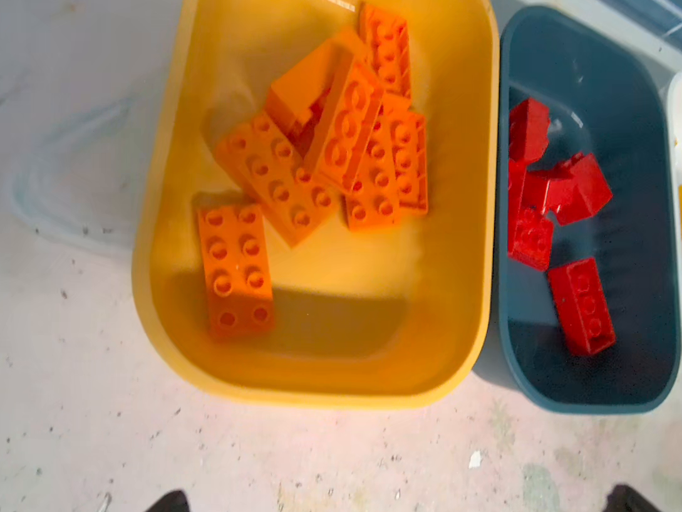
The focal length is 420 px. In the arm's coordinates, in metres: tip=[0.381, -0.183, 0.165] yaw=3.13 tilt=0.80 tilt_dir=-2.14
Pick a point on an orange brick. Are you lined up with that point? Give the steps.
Orange brick: at (355, 98)
Where the gripper would land if lowered straight down: (254, 410)
Offset right in the picture ≈ 0.038 m
Offset up in the picture ≈ 0.160 m
Picture right, in the arm's axes = (cos(yaw), sin(yaw)) = (cos(3.13), sin(3.13)) = (-1.000, 0.012)
Picture up, in the arm's axes = (-sin(yaw), cos(yaw)) = (-0.012, -1.000)
Move = offset right × picture right + offset up × picture up = 0.038 × (-1.000, 0.012) + 0.160 × (-0.012, -1.000) = (-0.040, -0.160) m
Target = tip + move = (0.381, -0.183) + (-0.040, -0.160) = (0.341, -0.343) m
Distance to move = √((-0.040)² + (-0.160)²) = 0.165 m
Lined up (within 0.02 m)? 0.165 ≥ 0.02, so no
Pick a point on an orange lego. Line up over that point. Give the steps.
Orange lego: at (233, 252)
Where the gripper would land if lowered straight down: (254, 410)
Offset right in the picture ≈ -0.019 m
Offset up in the picture ≈ 0.076 m
Picture right, in the arm's axes = (cos(yaw), sin(yaw)) = (cos(3.13), sin(3.13)) = (-1.000, 0.012)
Picture up, in the arm's axes = (-sin(yaw), cos(yaw)) = (-0.012, -1.000)
Move = offset right × picture right + offset up × picture up = -0.019 × (-1.000, 0.012) + 0.076 × (-0.012, -1.000) = (0.018, -0.076) m
Target = tip + move = (0.381, -0.183) + (0.018, -0.076) = (0.399, -0.259) m
Distance to move = √(0.018² + (-0.076)²) = 0.078 m
Lined up to begin with (within 0.02 m)? 0.078 ≥ 0.02, so no
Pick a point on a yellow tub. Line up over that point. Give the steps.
Yellow tub: at (384, 297)
Where the gripper would land if lowered straight down: (254, 410)
Offset right in the picture ≈ 0.073 m
Offset up in the picture ≈ 0.059 m
Picture right, in the arm's axes = (cos(yaw), sin(yaw)) = (cos(3.13), sin(3.13)) = (-1.000, 0.012)
Picture up, in the arm's axes = (-sin(yaw), cos(yaw)) = (-0.012, -1.000)
Move = offset right × picture right + offset up × picture up = 0.073 × (-1.000, 0.012) + 0.059 × (-0.012, -1.000) = (-0.074, -0.058) m
Target = tip + move = (0.381, -0.183) + (-0.074, -0.058) = (0.307, -0.241) m
Distance to move = √((-0.074)² + (-0.058)²) = 0.094 m
Lined up to begin with (within 0.02 m)? 0.094 ≥ 0.02, so no
